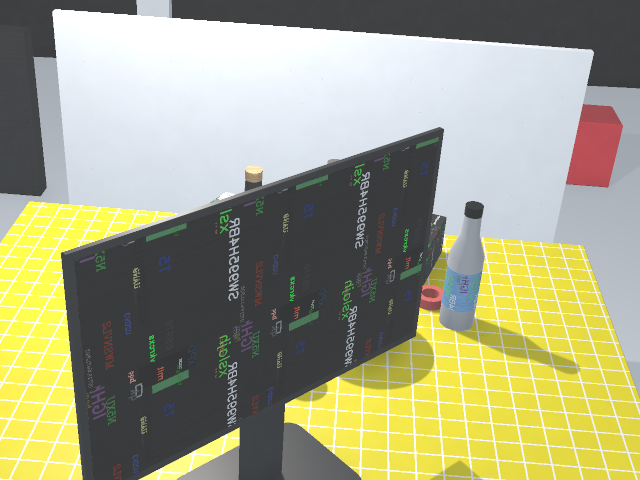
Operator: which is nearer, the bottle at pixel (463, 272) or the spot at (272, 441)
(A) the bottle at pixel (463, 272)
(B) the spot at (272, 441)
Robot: (B) the spot at (272, 441)
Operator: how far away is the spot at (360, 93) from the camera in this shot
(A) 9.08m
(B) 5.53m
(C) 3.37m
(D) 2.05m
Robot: (D) 2.05m
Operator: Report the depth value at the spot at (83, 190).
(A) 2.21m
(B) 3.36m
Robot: (A) 2.21m
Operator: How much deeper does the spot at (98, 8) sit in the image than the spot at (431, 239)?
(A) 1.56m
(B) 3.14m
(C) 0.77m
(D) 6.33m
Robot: (B) 3.14m
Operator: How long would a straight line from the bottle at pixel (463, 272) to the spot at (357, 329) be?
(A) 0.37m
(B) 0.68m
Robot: (A) 0.37m
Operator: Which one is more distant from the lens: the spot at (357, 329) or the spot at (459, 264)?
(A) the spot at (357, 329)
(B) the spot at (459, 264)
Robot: (B) the spot at (459, 264)
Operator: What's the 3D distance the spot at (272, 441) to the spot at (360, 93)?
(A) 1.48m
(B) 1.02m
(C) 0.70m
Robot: (B) 1.02m
